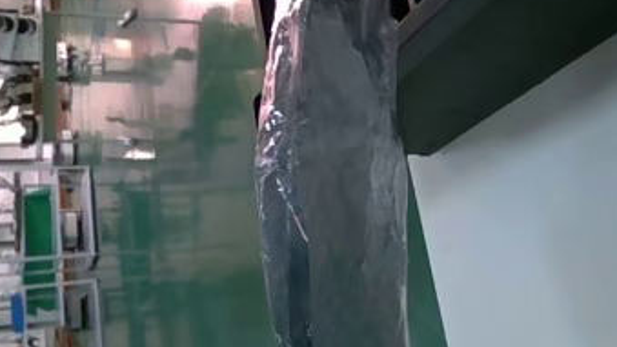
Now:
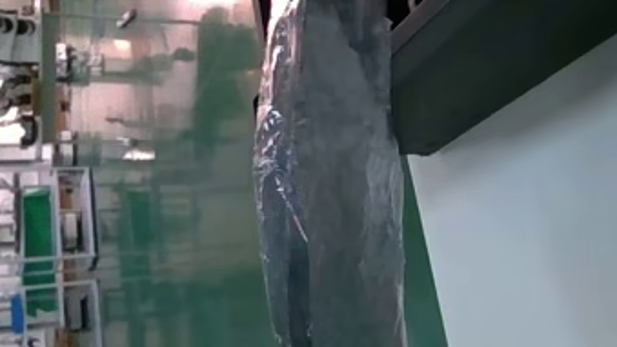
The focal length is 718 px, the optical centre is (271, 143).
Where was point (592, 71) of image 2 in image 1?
[591, 71]
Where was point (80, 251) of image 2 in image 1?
[81, 250]
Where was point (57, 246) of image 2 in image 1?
[57, 245]
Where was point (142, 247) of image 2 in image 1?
[143, 247]
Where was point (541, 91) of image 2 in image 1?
[540, 91]
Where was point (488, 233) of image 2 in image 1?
[487, 232]
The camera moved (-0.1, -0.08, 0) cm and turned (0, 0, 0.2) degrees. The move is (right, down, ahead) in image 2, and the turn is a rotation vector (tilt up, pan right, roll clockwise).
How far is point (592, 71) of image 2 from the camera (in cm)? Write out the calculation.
Match in image 1: (591, 71)
Lens distortion: small
Corrected for the turn = (591, 71) rotated by (0, 0, -0.2) degrees = (591, 70)
Shift in x = 591 - 592 = -1 px, too small to triangulate
Depth by eye ~ 47.5 cm
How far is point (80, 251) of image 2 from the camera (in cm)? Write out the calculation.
Match in image 1: (81, 250)
Lens distortion: small
Corrected for the turn = (81, 250) rotated by (0, 0, -0.2) degrees = (81, 251)
Shift in x = 81 - 80 = 1 px, too small to triangulate
Depth by eye ~ 610.1 cm
